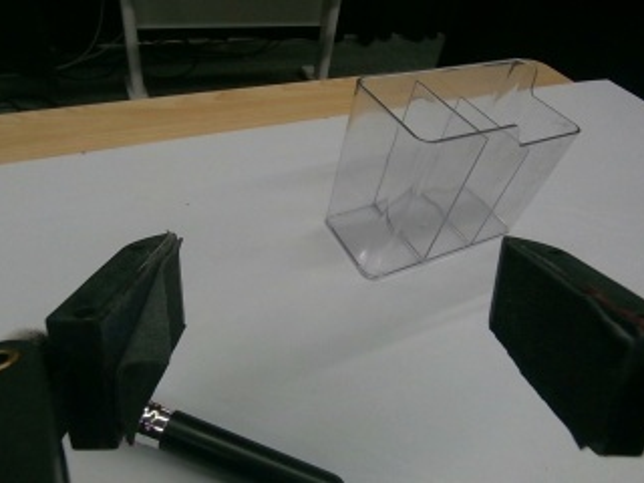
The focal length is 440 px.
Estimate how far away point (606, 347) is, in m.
0.068
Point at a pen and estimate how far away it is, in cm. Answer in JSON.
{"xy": [240, 457], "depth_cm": 17.6}
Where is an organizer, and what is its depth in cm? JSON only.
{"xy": [451, 159], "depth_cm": 21.1}
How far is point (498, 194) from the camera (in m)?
0.259
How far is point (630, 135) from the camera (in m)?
0.438
